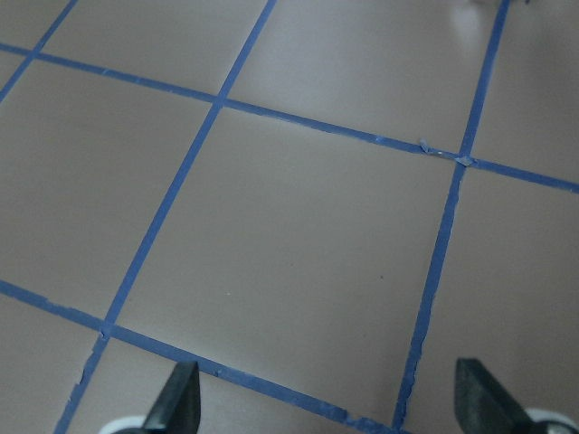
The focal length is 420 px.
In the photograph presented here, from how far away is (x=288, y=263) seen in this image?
1.174 ft

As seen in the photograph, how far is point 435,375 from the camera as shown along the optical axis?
1.029 feet

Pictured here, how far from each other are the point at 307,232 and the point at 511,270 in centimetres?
16.9

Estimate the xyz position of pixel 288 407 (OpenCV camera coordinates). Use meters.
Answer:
(-0.003, 0.142, 0.315)

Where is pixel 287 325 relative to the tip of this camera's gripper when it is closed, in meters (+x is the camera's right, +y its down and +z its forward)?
(-0.016, 0.029, 0.178)

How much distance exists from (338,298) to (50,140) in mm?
335

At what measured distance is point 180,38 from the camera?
1.551 ft

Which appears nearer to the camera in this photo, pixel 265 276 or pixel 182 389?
pixel 182 389

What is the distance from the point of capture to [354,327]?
0.33m

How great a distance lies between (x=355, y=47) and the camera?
1.461 feet

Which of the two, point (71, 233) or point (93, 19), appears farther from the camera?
point (93, 19)

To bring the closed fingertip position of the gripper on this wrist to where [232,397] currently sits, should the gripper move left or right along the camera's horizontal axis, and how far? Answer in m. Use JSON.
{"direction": "left", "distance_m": 0.058}

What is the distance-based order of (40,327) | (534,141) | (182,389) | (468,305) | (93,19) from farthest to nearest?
(93,19) > (534,141) > (40,327) > (468,305) > (182,389)

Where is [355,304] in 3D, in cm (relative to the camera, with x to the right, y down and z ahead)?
(5.2, 6.9, 34.0)

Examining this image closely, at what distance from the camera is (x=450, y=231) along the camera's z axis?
357 mm

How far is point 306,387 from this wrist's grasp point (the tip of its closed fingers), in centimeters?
17.4

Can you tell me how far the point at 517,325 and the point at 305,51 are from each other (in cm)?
33.2

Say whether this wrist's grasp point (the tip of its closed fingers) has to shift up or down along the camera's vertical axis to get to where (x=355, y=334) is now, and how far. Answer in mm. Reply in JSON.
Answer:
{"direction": "down", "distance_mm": 33}

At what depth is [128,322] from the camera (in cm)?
35.1

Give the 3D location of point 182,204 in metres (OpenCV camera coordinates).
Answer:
(-0.102, -0.013, 0.389)

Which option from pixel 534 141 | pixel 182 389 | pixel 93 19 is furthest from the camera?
pixel 93 19

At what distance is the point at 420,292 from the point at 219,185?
20.2 centimetres

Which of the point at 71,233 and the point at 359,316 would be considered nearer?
the point at 359,316

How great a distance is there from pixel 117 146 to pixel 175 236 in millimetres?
122

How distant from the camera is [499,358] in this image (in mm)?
314

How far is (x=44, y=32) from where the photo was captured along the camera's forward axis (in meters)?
0.50

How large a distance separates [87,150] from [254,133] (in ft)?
0.56
